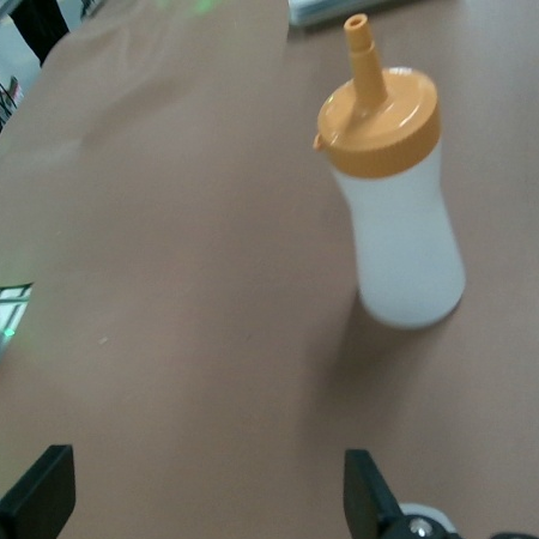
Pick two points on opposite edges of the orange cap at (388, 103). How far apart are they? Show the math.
Real size: about 4.9 cm
Edges: (338, 89), (438, 118)
Apparent size = sqrt((438 - 338)^2 + (118 - 89)^2) = 104 px
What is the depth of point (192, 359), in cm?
36.5
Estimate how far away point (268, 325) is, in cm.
35.6
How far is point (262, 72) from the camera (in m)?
0.56
